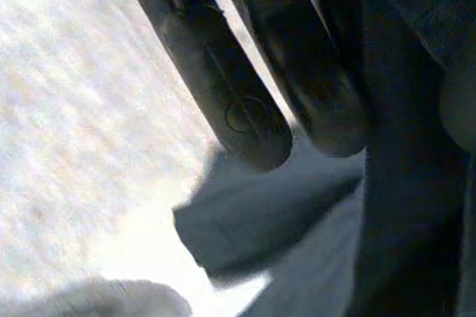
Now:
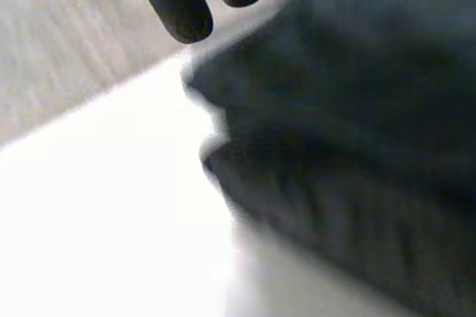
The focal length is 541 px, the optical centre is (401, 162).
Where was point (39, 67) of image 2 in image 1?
[188, 164]
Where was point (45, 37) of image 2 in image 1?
[193, 140]
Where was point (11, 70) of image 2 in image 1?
[170, 168]
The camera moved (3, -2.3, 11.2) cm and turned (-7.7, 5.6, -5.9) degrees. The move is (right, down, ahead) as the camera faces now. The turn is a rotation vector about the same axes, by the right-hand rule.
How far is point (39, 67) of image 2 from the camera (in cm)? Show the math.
Match in image 1: (188, 164)
Lens distortion: too large to triangulate
Depth ≈ 51.9 cm
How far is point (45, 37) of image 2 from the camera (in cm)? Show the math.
Match in image 1: (193, 140)
Lens distortion: small
Corrected for the turn = (193, 140) rotated by (7.7, -5.6, 5.9) degrees = (133, 38)
Shift in x = 133 − 45 = 88 px
Pixels from centre = 133 − 401 = -268 px
Depth = (focal length × move right − pixels from centre × move ahead) / shift = (541 × 3 − (-268) × 11.2) / 88 = (1623 − (-3001.6)) / 88 = 4624.6 / 88 = 52.6 cm
